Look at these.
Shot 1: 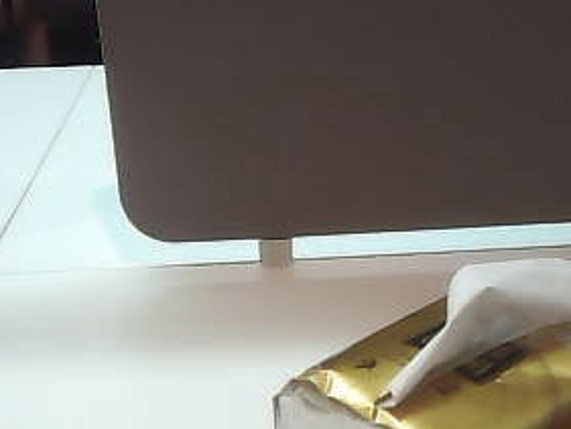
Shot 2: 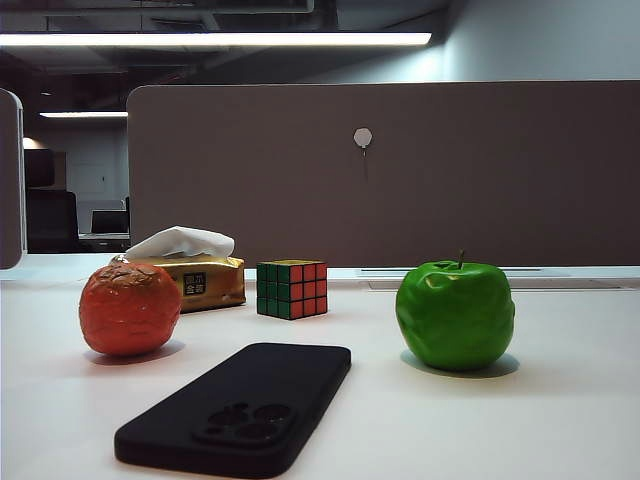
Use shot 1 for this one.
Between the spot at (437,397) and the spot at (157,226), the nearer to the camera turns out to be the spot at (437,397).
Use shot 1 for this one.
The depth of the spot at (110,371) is 0.501 metres.
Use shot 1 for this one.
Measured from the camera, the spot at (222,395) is 0.471 metres away.
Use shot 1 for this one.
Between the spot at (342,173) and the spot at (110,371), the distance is 0.204 metres.
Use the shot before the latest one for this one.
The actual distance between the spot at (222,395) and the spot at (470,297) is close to 0.169 metres.
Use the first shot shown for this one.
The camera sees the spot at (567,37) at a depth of 0.587 metres.
